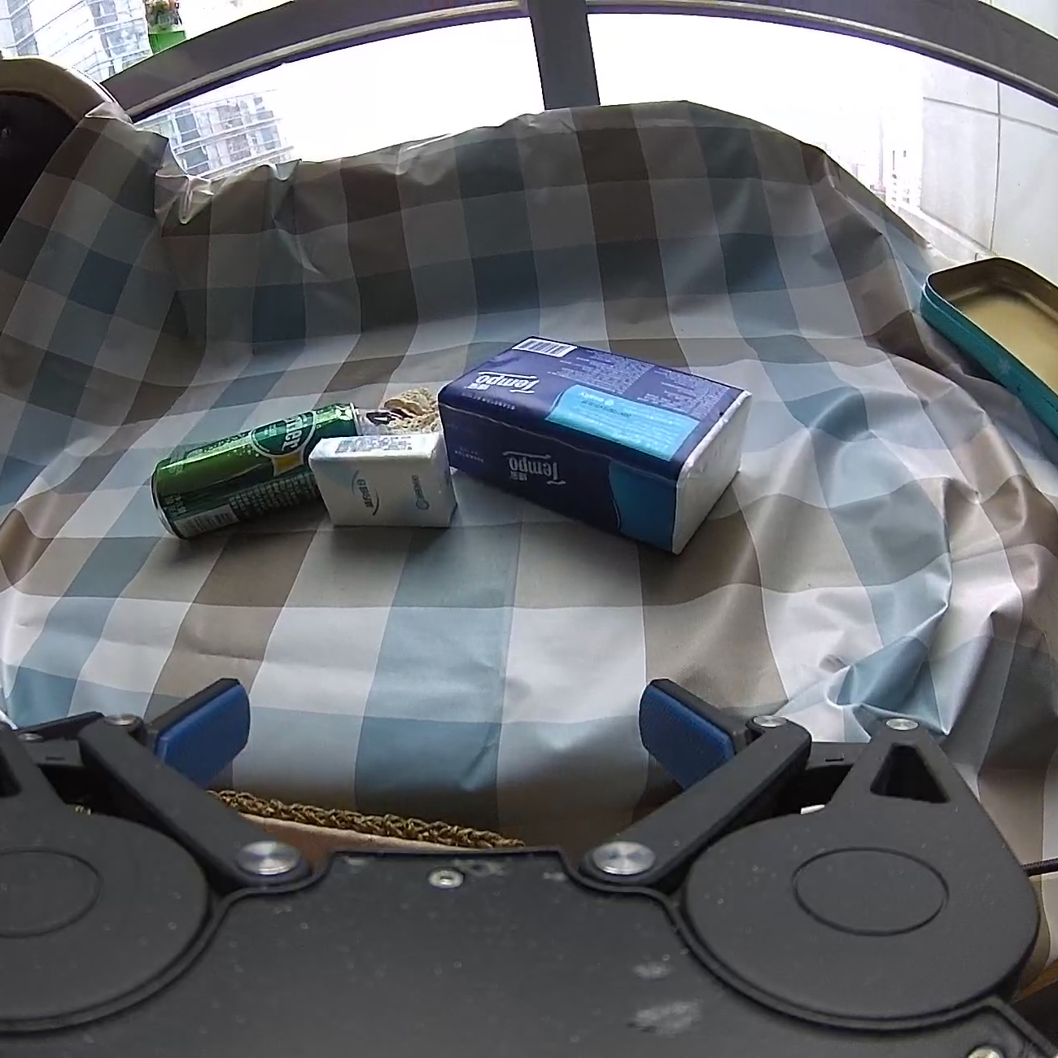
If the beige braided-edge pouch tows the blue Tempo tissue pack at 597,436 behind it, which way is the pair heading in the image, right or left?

left

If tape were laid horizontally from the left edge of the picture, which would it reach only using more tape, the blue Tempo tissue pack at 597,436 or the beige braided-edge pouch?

the blue Tempo tissue pack

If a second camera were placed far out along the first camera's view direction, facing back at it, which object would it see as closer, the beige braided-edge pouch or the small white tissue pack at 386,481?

the small white tissue pack

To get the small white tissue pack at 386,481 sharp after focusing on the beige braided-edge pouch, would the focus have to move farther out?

yes

